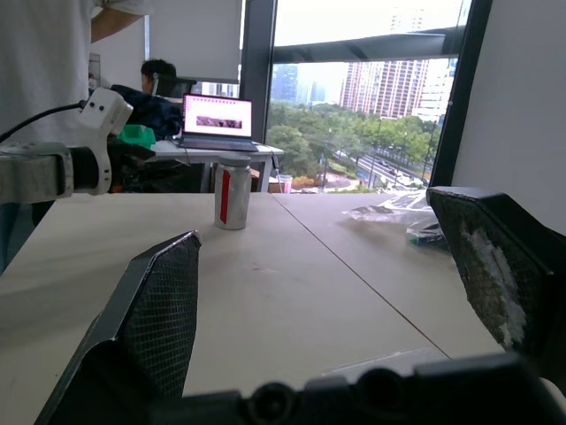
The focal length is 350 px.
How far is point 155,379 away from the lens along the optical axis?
6.5 cm

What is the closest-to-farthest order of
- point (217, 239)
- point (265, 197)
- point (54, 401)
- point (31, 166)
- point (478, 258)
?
point (54, 401)
point (478, 258)
point (31, 166)
point (217, 239)
point (265, 197)

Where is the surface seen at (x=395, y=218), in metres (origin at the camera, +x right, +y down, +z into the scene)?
(0.199, 0.010, 0.594)

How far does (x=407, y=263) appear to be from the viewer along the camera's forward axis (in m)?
0.500

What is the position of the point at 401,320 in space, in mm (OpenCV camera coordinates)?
(129, 112, 363)

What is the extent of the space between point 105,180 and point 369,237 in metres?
0.401

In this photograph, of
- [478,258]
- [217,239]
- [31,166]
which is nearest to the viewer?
[478,258]

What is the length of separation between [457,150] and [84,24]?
0.980m

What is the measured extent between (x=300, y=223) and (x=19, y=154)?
405mm

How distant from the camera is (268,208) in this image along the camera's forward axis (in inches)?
25.93

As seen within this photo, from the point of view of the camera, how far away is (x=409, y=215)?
1.882ft

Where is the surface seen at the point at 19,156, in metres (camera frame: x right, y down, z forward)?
(-0.246, -0.053, 0.325)

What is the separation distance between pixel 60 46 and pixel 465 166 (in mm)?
1022

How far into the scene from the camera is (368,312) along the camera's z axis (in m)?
0.371

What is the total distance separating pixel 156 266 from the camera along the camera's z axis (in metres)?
0.075

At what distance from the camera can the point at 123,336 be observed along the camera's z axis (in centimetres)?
6.0

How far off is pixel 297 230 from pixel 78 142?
334 millimetres

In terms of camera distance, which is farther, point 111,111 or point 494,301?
point 111,111

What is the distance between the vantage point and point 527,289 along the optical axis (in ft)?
0.201

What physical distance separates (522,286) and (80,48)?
41.77 inches

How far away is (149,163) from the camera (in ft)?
1.537

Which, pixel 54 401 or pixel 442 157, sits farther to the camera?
pixel 442 157
